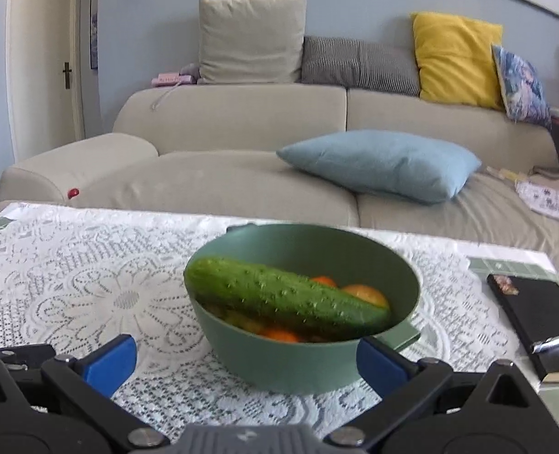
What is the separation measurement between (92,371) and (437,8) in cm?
168.2

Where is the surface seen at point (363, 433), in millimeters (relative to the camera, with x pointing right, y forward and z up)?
(17, 56, -39)

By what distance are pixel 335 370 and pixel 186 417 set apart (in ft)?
0.387

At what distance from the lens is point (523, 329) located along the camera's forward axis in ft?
1.006

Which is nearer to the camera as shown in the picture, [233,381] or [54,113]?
[233,381]

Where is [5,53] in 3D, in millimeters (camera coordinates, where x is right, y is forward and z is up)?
(-1866, 1599, 1299)

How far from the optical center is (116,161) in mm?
1057

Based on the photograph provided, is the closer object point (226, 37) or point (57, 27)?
point (226, 37)

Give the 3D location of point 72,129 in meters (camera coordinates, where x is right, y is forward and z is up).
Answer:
(-1.856, 2.633, 0.937)

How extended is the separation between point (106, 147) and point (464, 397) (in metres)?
1.253

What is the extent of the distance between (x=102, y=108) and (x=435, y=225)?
166.1 centimetres

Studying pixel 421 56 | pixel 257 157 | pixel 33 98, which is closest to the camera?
pixel 257 157

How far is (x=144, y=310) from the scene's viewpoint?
34.5 centimetres

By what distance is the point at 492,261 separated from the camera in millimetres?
490

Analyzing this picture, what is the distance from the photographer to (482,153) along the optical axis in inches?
45.92

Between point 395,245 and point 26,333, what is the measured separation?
0.527 meters

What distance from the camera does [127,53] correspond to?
4.710ft

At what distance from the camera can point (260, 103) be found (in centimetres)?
127.8

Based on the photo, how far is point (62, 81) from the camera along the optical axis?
2.371 m

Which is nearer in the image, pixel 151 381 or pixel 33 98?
pixel 151 381

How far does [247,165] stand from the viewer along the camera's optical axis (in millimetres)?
912

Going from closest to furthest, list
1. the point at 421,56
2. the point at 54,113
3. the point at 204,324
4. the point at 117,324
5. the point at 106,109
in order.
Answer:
1. the point at 204,324
2. the point at 117,324
3. the point at 421,56
4. the point at 106,109
5. the point at 54,113

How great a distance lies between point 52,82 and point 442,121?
2.857 m
